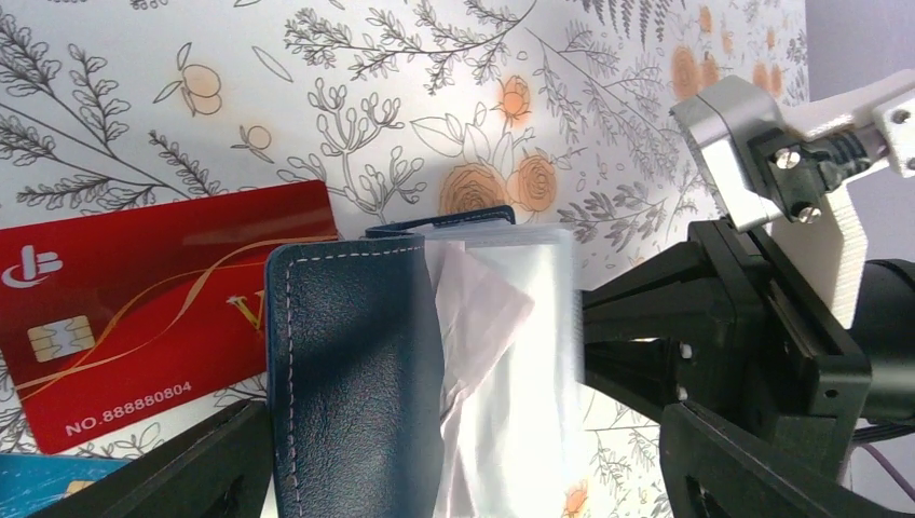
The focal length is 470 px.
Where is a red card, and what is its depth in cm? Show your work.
Location: (132, 286)
Edges: (155, 206), (186, 401)
Apparent size = √((186 - 155)² + (401 - 206)²) = 197 px
Real size ≈ 5.4 cm
Distance = focal length × real size / apparent size = 470 × 5.4 / 197 = 12.9 cm
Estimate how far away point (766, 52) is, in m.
0.41
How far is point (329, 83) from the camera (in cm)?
15.3
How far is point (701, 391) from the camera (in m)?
0.17
